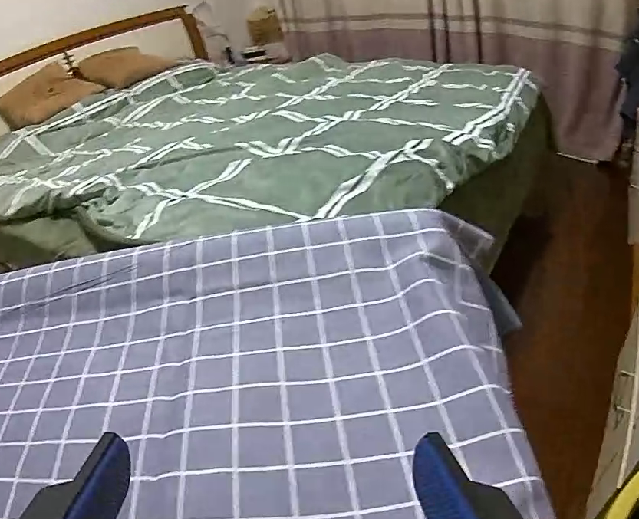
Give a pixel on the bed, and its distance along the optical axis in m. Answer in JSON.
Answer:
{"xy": [244, 148], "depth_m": 1.169}

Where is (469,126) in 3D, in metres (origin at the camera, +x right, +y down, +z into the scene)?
(0.386, -0.346, 1.139)

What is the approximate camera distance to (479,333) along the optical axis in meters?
0.272

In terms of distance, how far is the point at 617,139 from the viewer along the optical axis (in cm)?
224.8

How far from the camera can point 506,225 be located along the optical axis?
4.456 feet

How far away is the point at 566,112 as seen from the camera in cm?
236.1

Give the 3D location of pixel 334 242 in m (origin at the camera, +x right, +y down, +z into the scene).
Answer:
(0.010, -0.012, 0.339)

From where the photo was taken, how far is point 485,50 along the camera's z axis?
8.145ft

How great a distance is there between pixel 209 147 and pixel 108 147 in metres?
0.499

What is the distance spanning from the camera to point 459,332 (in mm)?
261

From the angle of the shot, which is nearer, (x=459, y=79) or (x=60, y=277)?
(x=60, y=277)

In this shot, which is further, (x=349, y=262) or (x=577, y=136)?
(x=577, y=136)

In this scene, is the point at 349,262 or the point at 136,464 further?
the point at 349,262

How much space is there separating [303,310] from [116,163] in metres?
1.162

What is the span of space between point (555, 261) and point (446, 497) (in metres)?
1.876

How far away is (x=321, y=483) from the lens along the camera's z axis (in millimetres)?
197

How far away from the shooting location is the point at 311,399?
24.3cm

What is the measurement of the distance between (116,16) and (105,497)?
2973mm
